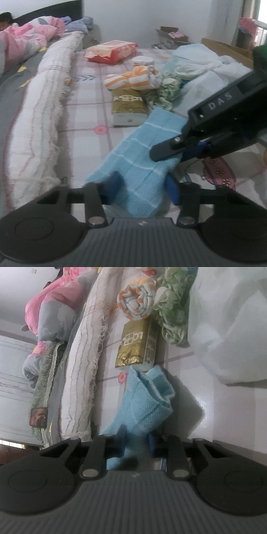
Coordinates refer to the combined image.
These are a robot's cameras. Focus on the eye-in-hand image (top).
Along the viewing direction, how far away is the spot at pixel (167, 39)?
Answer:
~160.9 cm
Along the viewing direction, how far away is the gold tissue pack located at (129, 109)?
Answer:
~22.5 cm
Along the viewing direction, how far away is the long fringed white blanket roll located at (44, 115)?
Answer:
~18.4 cm
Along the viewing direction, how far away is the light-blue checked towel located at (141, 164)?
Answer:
~14.6 cm
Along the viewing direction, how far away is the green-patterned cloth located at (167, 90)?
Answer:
~24.6 cm
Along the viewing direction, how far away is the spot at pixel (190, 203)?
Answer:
~7.2 cm
